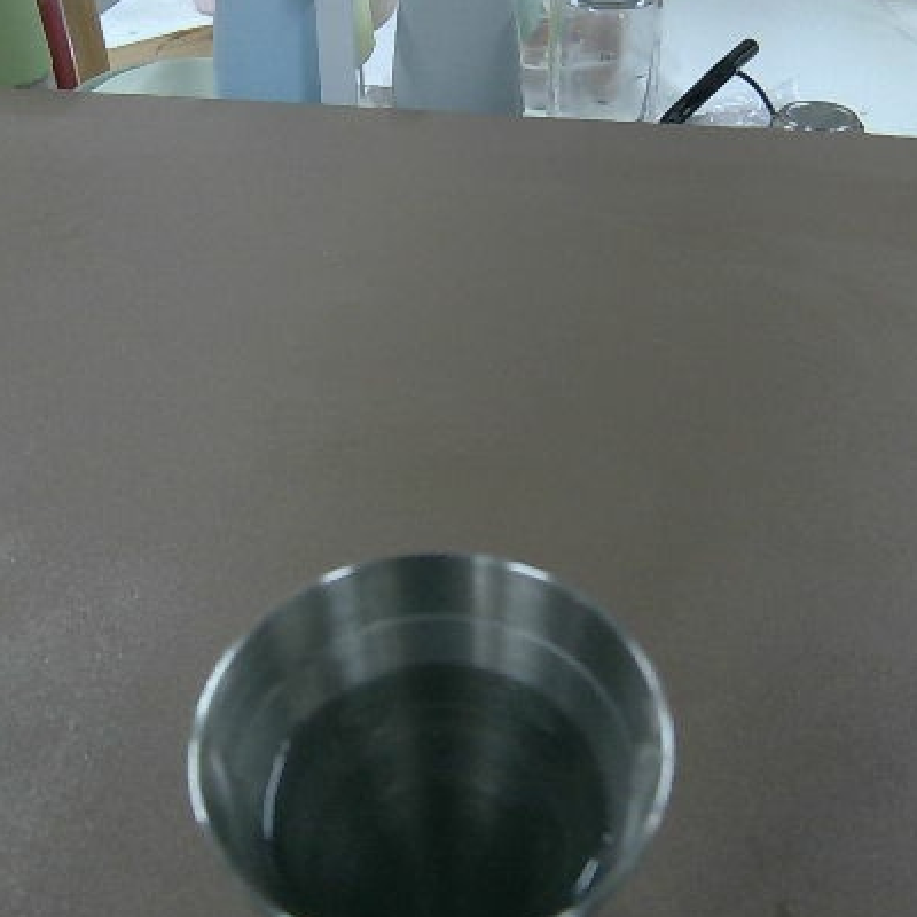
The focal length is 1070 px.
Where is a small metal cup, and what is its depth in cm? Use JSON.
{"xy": [432, 743], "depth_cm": 12.6}
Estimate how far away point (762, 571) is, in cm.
27.8
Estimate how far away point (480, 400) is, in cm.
33.9
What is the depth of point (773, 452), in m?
0.32
